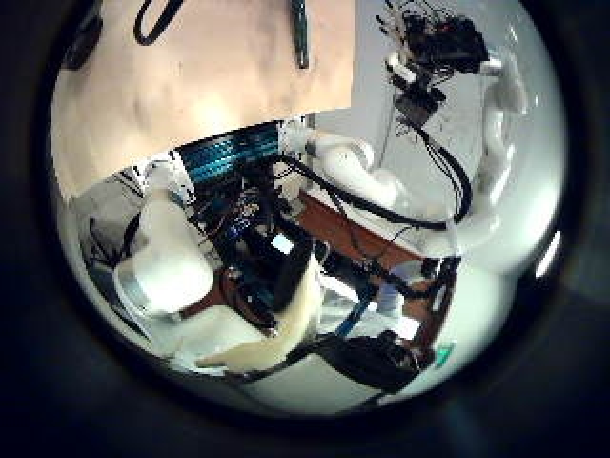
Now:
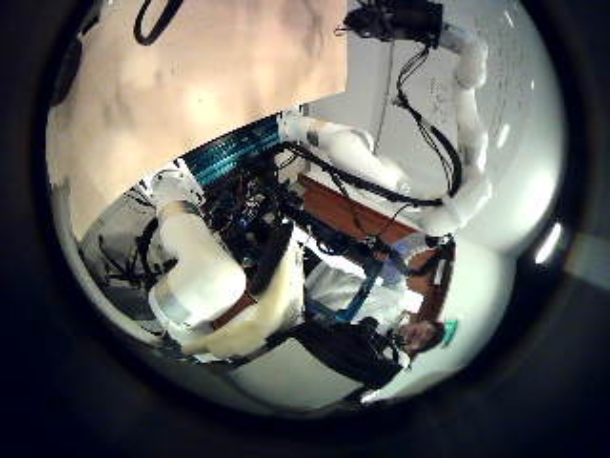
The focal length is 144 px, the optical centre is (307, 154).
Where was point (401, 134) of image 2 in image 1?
[404, 154]
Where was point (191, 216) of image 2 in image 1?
[174, 205]
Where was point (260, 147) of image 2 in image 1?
[257, 154]
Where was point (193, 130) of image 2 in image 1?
[190, 126]
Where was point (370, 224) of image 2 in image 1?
[368, 246]
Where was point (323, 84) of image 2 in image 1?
[326, 98]
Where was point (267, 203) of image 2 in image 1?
[261, 214]
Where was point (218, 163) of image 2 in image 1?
[213, 163]
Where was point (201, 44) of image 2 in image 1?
[209, 45]
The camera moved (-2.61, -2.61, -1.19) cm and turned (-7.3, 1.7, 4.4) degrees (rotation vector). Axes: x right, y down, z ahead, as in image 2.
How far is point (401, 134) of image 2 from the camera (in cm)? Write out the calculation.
In image 1: (404, 154)
Lens distortion: too large to triangulate
Estimated depth ≈ 106.1 cm
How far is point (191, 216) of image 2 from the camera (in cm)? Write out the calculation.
In image 1: (174, 205)
Lens distortion: too large to triangulate
Estimated depth ≈ 19.9 cm
